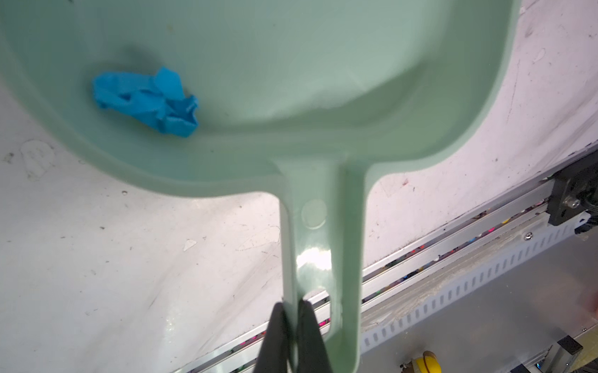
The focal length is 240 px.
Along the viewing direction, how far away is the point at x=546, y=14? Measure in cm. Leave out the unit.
15.4
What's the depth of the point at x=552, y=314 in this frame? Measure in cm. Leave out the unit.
43.0
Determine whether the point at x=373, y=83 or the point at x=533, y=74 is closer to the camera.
point at x=373, y=83
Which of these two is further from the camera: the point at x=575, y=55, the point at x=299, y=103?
point at x=575, y=55
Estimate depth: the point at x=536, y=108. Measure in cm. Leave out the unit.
19.0
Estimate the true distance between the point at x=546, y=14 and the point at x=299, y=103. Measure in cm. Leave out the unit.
18.3
